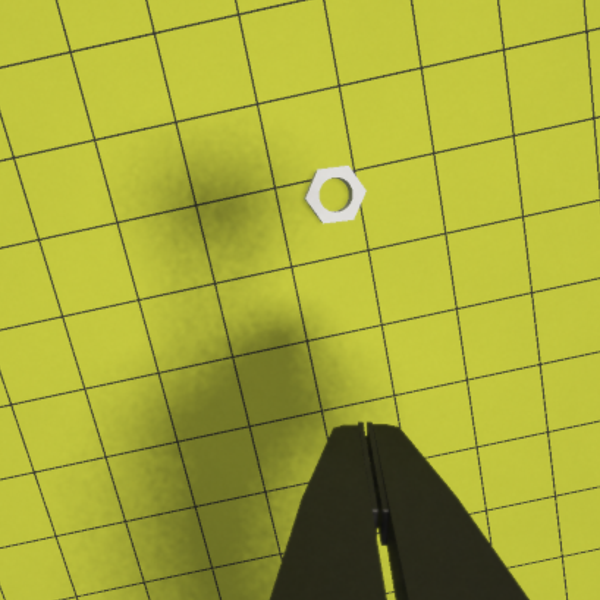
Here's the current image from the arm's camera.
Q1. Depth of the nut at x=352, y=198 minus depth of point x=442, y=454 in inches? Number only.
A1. -1.3

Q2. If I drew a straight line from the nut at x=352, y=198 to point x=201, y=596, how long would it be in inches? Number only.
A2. 7.2

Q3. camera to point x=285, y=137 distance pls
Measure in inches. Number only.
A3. 8.1

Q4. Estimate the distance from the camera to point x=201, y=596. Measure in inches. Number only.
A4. 9.4

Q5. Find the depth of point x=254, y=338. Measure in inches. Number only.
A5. 8.6

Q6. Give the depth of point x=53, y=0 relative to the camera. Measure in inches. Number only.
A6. 7.6

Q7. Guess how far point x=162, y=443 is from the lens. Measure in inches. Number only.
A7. 8.9

